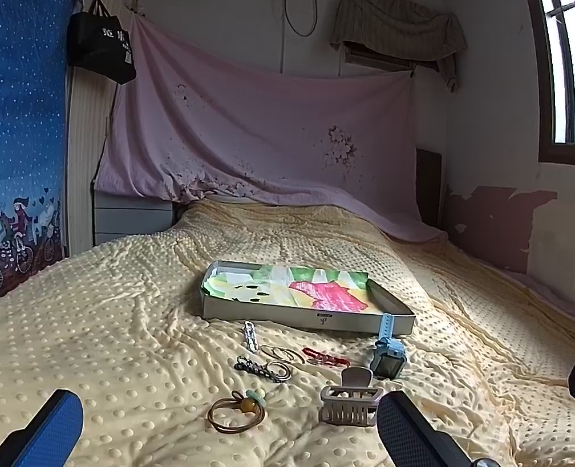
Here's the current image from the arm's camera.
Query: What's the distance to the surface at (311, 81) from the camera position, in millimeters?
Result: Maybe 1941 mm.
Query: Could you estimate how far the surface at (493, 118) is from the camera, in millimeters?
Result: I'd say 1495 mm.
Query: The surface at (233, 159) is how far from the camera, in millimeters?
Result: Estimated at 1773 mm.
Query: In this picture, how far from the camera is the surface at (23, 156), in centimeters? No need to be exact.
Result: Maybe 92 cm.
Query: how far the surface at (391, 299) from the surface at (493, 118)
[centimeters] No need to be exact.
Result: Approximately 140 cm.
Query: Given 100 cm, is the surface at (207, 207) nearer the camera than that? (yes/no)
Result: no
